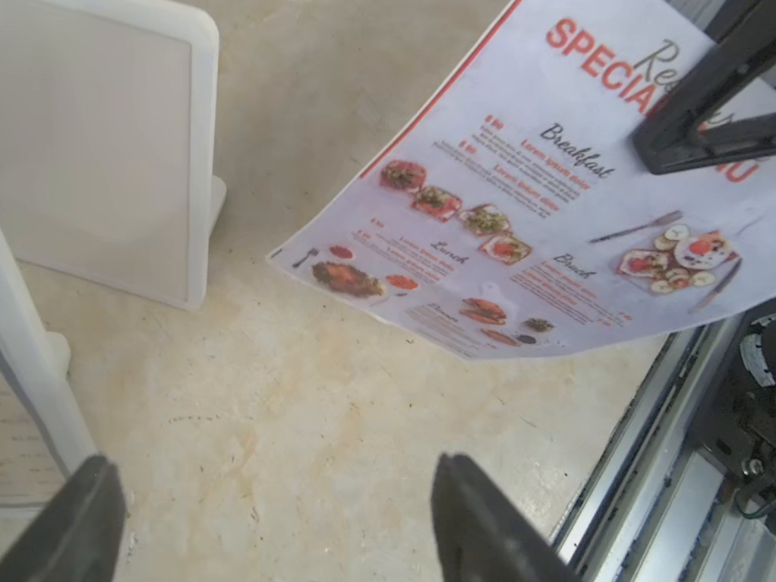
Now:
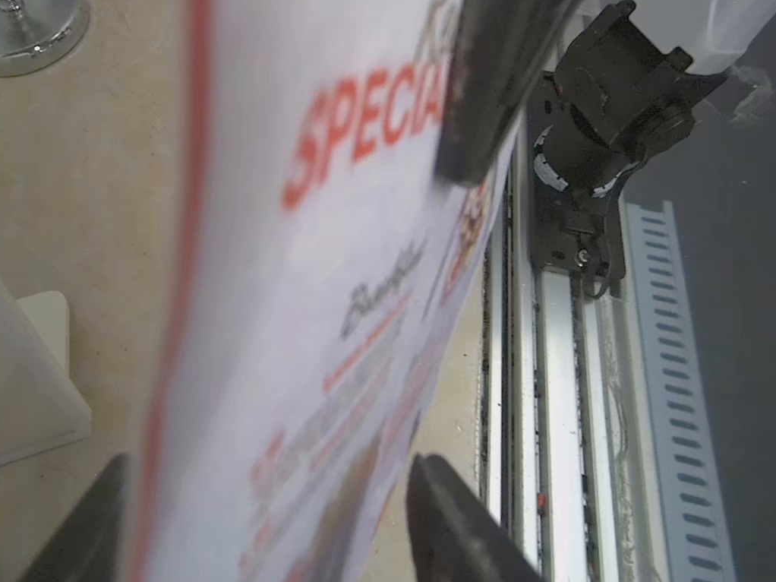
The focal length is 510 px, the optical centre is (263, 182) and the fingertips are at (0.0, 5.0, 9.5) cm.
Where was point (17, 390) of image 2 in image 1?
[165, 234]
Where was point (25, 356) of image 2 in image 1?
[191, 207]
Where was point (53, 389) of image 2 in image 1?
[194, 250]
